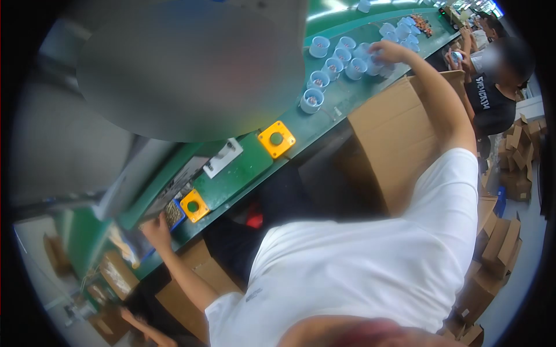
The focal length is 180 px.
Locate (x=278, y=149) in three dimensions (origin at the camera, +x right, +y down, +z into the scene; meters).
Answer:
(-0.007, -0.057, 0.400)

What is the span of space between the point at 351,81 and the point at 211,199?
0.512 meters

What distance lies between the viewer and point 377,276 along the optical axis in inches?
7.17

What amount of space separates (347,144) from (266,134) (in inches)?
36.53

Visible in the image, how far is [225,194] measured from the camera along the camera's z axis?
0.395 m

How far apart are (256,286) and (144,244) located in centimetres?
44.3

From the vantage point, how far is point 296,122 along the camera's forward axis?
0.449m

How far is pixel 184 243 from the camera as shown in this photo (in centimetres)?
46.9

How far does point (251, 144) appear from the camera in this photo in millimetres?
393

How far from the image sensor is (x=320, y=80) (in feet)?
1.386

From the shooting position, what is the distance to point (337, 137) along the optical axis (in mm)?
1238

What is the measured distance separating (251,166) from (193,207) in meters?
0.181

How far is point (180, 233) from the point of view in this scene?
463mm

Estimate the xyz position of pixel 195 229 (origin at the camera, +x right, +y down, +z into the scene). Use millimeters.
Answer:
(-254, 159, 464)

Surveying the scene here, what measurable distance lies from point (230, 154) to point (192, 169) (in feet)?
0.834

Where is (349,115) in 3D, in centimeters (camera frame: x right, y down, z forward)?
(18.6, -16.7, 44.8)

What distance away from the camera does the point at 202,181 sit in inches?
15.53
